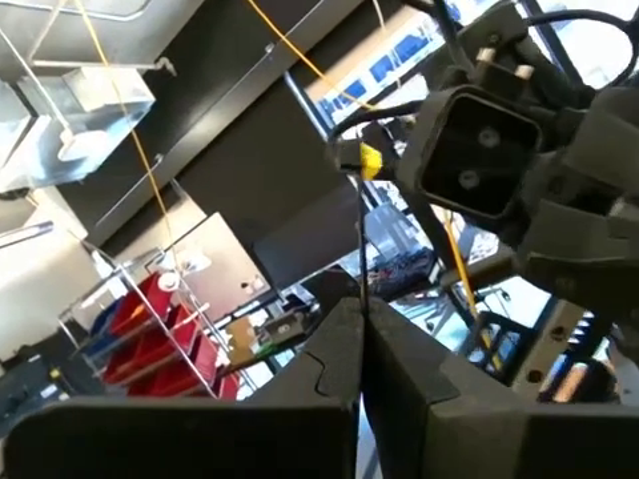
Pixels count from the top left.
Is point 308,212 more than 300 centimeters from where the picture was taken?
yes

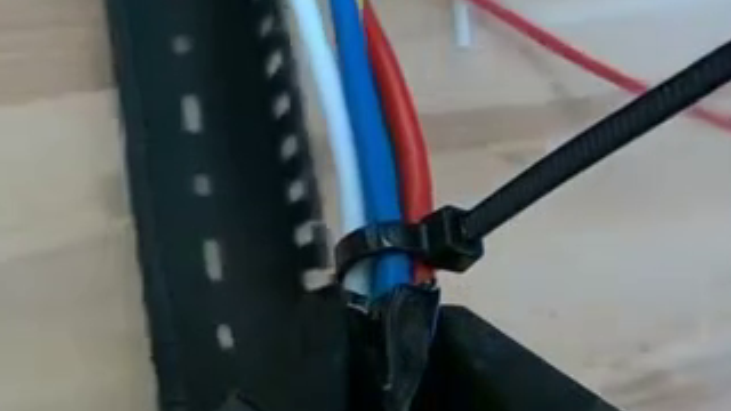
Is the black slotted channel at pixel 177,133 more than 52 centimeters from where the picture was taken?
no

